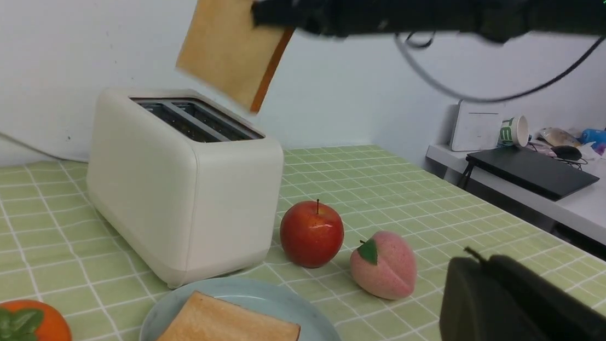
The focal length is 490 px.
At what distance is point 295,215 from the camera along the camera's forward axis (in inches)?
23.75

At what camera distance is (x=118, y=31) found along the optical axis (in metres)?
0.73

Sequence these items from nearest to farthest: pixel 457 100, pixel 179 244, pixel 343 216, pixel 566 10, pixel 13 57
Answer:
pixel 566 10 → pixel 179 244 → pixel 13 57 → pixel 343 216 → pixel 457 100

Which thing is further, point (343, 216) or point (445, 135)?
point (445, 135)

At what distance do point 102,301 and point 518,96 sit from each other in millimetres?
1350

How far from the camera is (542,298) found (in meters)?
0.10

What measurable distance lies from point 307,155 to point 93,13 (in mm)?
484

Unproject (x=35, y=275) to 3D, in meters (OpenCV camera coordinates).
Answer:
(-0.266, 0.104, 0.486)

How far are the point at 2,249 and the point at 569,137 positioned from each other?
1770mm

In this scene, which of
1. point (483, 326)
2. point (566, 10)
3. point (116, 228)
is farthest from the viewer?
point (116, 228)

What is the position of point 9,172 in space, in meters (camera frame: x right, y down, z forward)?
(-0.399, 0.003, 0.663)

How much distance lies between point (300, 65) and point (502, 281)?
887mm

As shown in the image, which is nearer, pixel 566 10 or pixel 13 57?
pixel 566 10

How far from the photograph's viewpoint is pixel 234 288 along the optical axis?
0.52 meters

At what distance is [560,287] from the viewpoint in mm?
730

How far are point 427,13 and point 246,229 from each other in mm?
275

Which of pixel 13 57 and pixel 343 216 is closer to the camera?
pixel 13 57

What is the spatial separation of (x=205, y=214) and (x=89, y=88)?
1.273 feet

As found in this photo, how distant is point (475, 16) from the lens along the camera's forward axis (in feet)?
1.28

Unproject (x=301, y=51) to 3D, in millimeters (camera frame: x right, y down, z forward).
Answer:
(-2, -229, 949)

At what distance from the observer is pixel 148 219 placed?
1.659 feet

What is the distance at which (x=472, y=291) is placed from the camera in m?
0.10

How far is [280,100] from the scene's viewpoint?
3.183 ft
